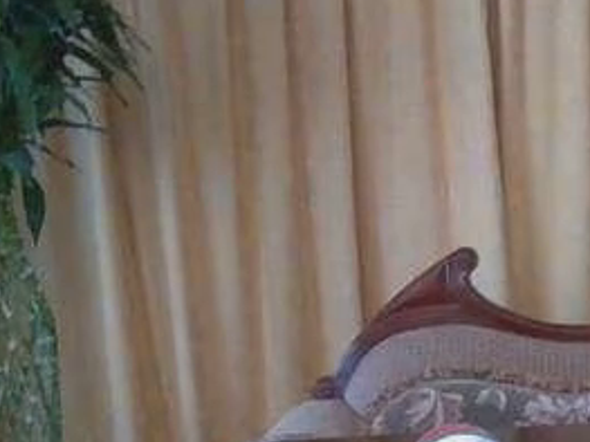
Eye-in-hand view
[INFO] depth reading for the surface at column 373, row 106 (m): 2.5
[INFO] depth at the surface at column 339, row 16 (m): 2.5
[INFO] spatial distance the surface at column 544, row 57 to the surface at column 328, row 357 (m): 1.0
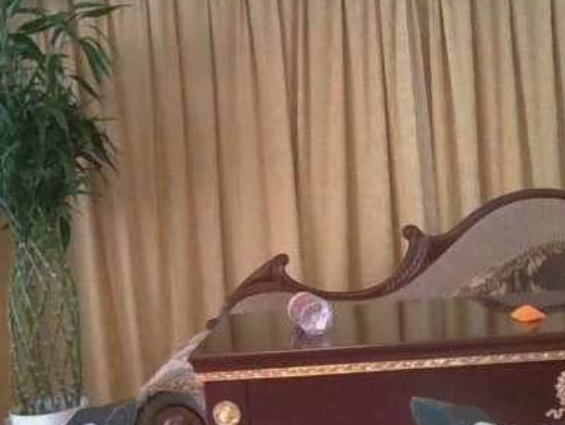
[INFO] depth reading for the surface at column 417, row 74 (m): 3.1
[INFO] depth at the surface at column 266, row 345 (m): 0.9
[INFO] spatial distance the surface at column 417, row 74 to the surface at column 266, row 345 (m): 2.4
